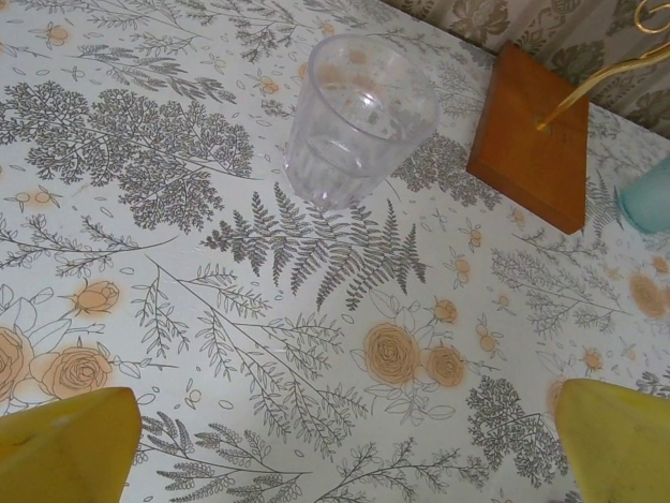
Input: Of the spot at (x=254, y=477) and the spot at (x=604, y=365), which is a longer way from the camera?
Output: spot at (x=604, y=365)
Input: I'd like the distance from the camera to the spot at (x=410, y=249). [cm] Just the number.
Output: 31
Input: Quick one: depth of the spot at (x=244, y=105) (cm)? Just the number.
Output: 32
Input: Where along the depth axis is the spot at (x=522, y=307), counting from the camera (cm)? Just the number.
Output: 33
Input: Guess how far the spot at (x=585, y=90) is from the lens. [cm] Just the number.
Output: 38
Input: How much distance lies between the spot at (x=585, y=90) and the spot at (x=604, y=365), point to point (cm)? Just the number.
Output: 25
Input: Guess how far the spot at (x=369, y=363) is from the lens. [cm] Just the number.
Output: 26
